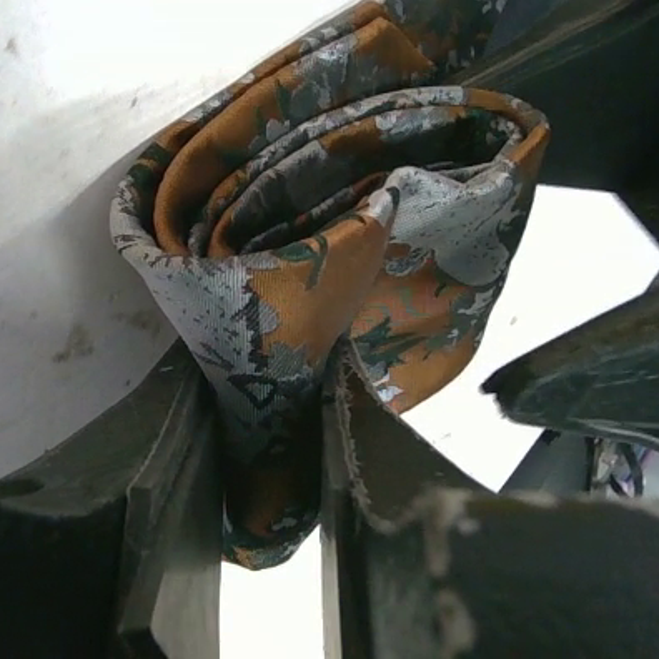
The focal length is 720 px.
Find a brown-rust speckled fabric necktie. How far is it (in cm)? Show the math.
Location: (360, 167)
Edges: (223, 90), (482, 329)
Size in the image = √((482 − 223)² + (329 − 90)²) = 352 px
Actual size ≈ 7.9 cm
Distance = focal length × actual size / size in the image = 720 × 7.9 / 352 = 16.2 cm
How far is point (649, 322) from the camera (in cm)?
11.9
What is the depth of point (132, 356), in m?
0.15
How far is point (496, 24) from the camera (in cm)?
20.1
